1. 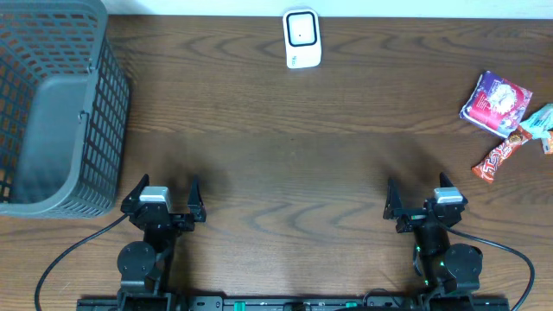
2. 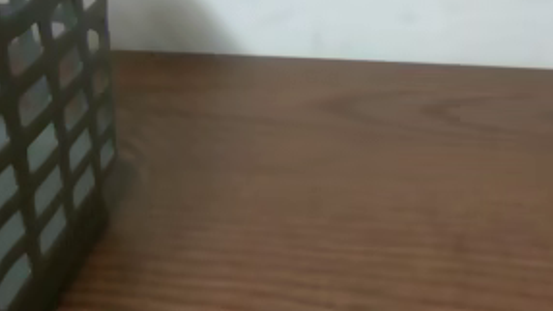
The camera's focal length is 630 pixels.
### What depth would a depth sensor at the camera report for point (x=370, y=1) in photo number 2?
58.5 cm

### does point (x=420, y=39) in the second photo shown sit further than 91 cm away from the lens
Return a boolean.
False

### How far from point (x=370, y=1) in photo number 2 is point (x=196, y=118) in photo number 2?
19.7 cm

